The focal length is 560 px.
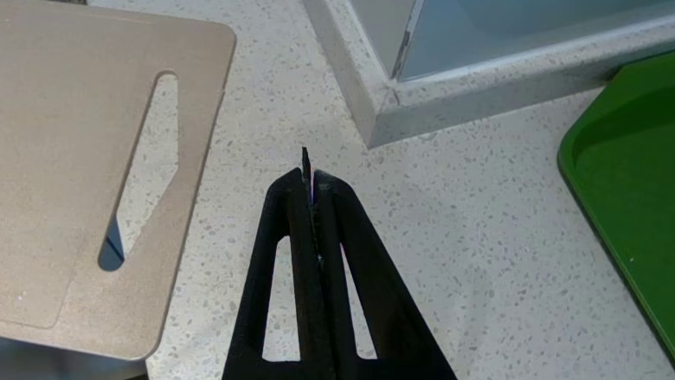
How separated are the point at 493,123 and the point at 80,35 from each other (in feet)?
1.07

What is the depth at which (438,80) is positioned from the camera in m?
0.38

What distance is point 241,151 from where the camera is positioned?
39.9 centimetres

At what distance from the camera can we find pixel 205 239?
36.5cm

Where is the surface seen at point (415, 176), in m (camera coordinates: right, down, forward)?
(0.053, -0.009, 0.403)

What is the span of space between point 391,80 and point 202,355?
0.700ft

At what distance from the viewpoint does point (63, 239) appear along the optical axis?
0.35 m

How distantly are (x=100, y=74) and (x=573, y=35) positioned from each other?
0.34 m

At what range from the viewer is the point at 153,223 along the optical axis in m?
0.36

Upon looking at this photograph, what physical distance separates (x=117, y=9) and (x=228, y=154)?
165 mm

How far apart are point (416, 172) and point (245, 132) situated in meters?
0.13

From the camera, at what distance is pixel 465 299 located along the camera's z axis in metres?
0.36

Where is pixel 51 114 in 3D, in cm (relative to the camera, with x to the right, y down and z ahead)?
(-21.3, -5.7, 39.1)

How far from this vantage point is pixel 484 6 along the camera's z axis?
33.7 centimetres

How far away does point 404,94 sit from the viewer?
1.236 feet

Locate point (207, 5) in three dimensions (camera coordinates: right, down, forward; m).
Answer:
(-0.109, -0.153, 0.456)

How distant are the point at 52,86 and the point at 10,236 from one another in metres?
0.12

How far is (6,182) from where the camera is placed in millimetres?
363
